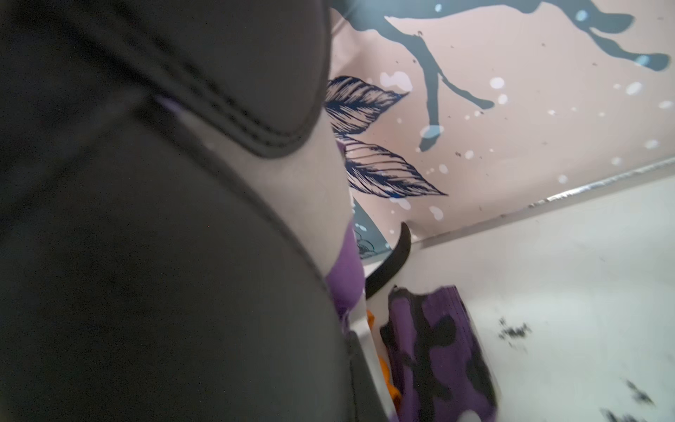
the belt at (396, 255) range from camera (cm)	39.9
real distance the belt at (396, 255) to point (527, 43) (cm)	29.9
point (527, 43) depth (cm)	25.4
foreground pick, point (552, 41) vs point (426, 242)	point (552, 41)
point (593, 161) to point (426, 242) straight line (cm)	23.4
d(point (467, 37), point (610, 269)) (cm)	26.3
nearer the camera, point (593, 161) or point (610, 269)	point (610, 269)
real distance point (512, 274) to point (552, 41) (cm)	23.8
